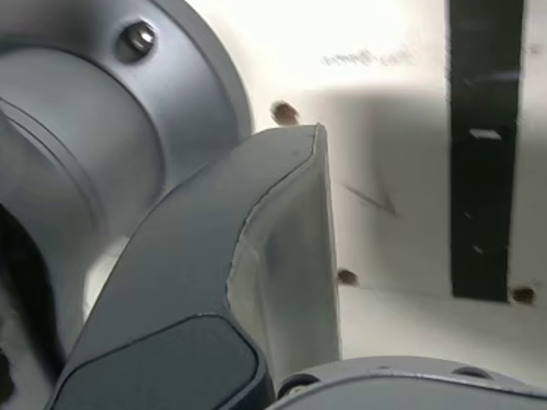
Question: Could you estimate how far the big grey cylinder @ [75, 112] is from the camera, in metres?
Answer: 0.159 metres

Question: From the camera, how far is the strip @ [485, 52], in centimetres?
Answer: 15.0 centimetres

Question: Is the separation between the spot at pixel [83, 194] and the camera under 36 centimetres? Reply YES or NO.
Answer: YES

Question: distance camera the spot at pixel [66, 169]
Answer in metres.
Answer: 0.152 metres

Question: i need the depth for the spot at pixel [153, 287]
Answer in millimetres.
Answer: 82 millimetres

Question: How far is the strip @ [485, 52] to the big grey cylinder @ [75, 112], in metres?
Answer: 0.113 metres

